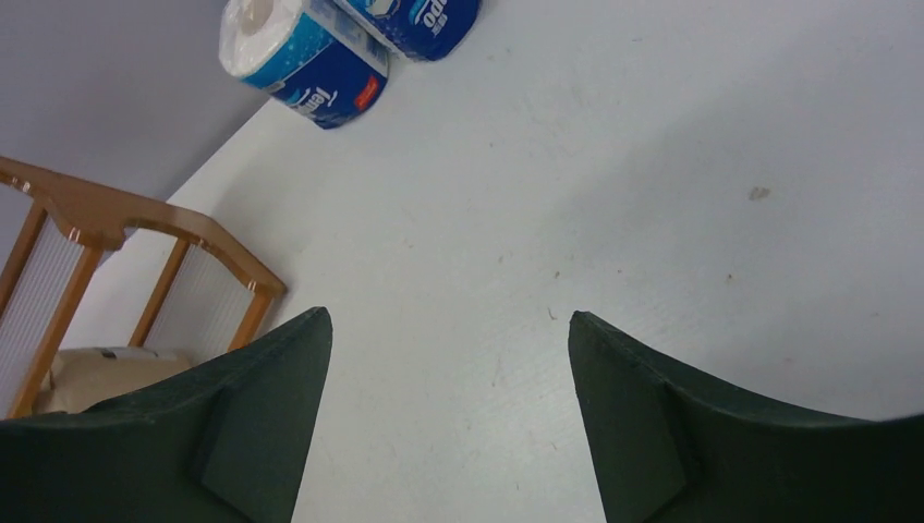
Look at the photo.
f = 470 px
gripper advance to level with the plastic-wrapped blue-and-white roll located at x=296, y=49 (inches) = 11.5
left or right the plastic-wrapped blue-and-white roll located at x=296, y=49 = left
